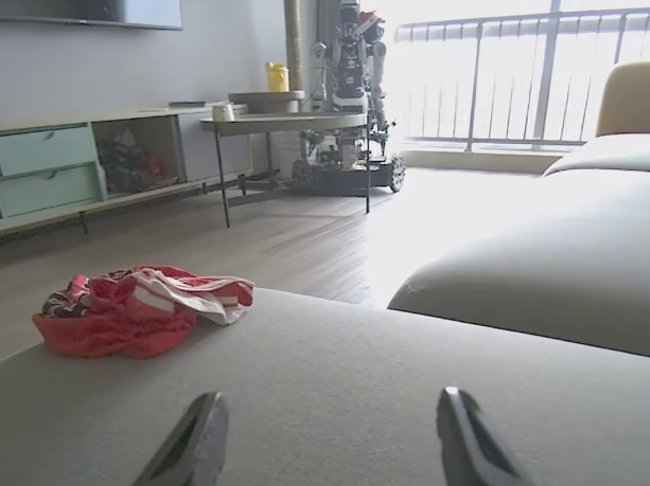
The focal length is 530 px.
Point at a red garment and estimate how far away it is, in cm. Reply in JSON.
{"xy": [123, 312], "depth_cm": 45.9}
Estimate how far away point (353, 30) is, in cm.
268.8
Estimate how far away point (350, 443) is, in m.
0.332
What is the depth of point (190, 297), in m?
0.504
